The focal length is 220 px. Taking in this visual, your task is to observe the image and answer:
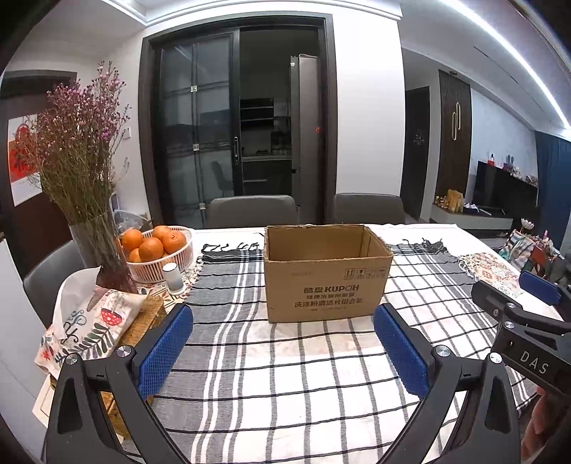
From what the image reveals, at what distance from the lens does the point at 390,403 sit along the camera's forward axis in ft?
0.798

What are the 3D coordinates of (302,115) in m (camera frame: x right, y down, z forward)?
(0.163, -1.054, 1.592)

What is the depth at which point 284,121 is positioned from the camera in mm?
3306

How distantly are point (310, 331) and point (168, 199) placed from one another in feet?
5.901

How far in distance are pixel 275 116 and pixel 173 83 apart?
7.267 feet

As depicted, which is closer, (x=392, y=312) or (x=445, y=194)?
(x=392, y=312)

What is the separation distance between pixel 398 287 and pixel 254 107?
3.567 meters

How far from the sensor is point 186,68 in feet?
4.032

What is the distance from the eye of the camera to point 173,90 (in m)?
1.304

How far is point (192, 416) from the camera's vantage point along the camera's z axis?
0.763ft

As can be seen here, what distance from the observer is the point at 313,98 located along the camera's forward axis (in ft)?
4.998

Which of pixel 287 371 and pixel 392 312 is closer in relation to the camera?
pixel 392 312

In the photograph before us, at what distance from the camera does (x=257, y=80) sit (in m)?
2.858

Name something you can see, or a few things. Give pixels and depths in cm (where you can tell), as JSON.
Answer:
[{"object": "patterned tissue pack", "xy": [89, 321]}, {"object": "open brown cardboard box", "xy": [327, 275], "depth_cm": 36.7}, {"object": "small white cylinder", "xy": [173, 278], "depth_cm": 48.4}]

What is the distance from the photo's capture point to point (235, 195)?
1741 mm

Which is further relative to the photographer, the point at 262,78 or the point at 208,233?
the point at 262,78

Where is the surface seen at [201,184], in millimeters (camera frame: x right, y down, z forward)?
(-677, -486, 1697)

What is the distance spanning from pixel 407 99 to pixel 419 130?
674 mm
